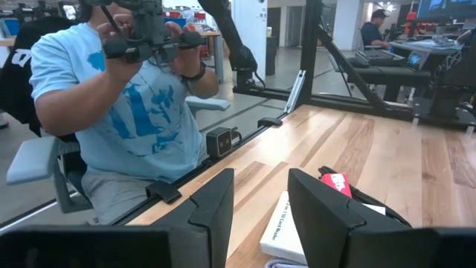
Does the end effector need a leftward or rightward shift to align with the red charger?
right
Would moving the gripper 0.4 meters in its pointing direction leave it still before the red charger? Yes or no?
no
